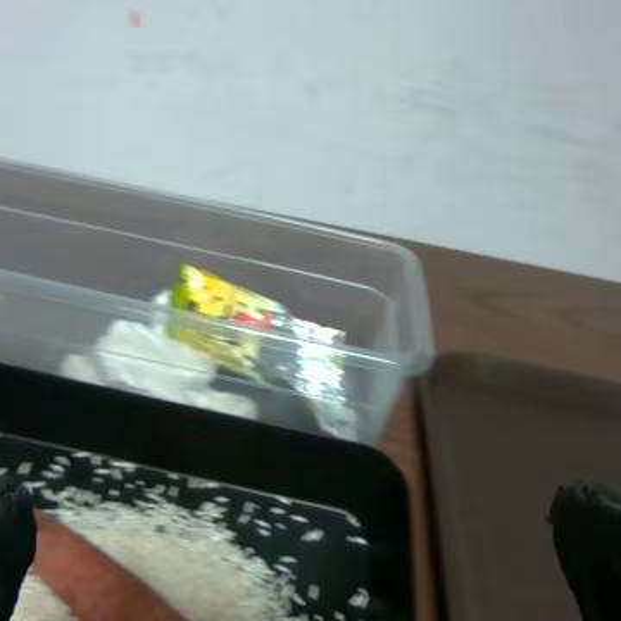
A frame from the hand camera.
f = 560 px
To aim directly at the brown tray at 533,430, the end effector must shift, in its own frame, down.
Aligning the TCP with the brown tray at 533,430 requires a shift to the right.
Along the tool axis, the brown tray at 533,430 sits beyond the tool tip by 23cm.
